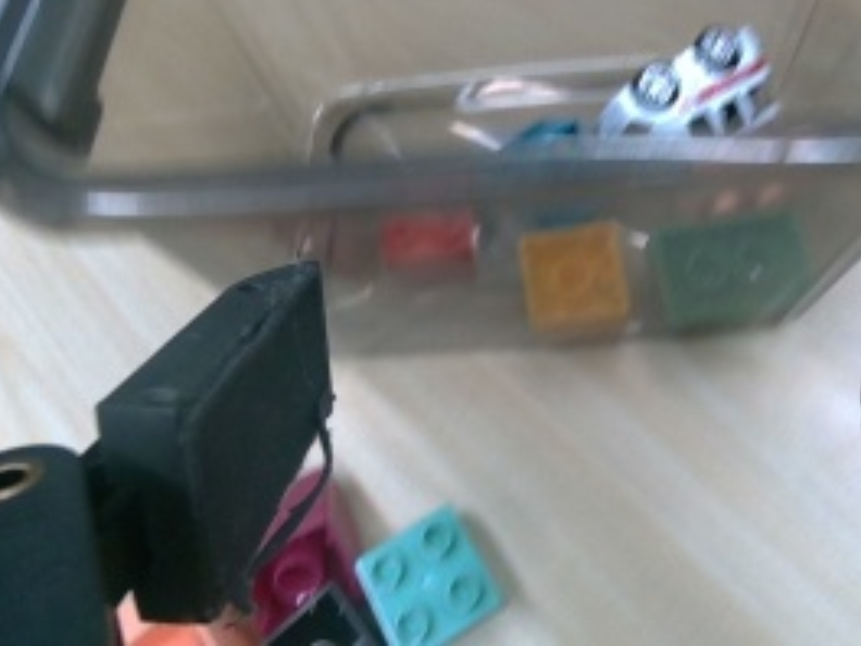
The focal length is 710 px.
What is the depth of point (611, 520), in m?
0.221
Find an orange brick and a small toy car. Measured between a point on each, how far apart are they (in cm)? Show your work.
Orange brick: at (572, 259), depth ≈ 18.2 cm
Small toy car: at (699, 86), depth ≈ 24.6 cm
Offset in the image plane ≈ 7.6 cm
Depth offset = 24.6 - 18.2 = 6.4 cm
Total distance = √(offset in the image plane² + depth offset²) = √(7.6² + 6.4²) = 9.9 cm
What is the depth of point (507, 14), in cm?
31.7
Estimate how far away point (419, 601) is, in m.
0.195
